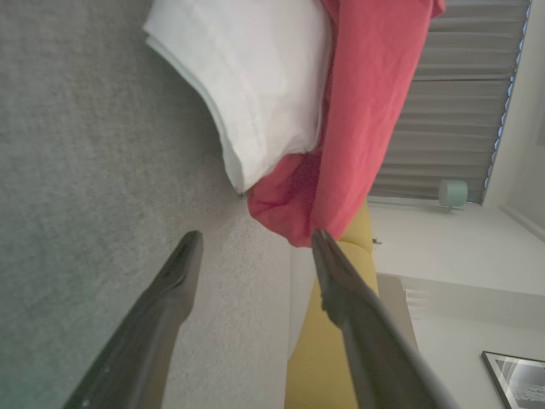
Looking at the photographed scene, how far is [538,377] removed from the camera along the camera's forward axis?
144.7cm

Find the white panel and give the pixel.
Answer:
(260, 85)

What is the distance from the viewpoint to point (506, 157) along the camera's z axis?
3160 millimetres

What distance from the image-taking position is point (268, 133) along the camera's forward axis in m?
0.113

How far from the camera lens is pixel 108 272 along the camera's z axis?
9.9 centimetres

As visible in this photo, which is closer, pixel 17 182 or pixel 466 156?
pixel 17 182

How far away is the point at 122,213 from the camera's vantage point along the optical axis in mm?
103

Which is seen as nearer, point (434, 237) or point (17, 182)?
point (17, 182)

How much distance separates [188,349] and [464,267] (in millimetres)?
2424

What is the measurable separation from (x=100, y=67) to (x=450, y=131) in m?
3.883

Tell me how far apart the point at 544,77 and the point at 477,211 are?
147.1 cm

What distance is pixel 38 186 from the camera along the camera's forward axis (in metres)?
0.074

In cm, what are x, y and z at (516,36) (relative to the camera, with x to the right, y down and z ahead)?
(246.8, -170.2, 287.9)

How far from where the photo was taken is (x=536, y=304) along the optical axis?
5.835ft

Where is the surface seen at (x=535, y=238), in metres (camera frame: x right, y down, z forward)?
(2.382, 0.306, 2.548)

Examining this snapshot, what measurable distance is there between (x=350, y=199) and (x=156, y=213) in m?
0.089

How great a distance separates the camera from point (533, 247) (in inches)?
93.75

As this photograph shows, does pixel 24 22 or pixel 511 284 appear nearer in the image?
pixel 24 22
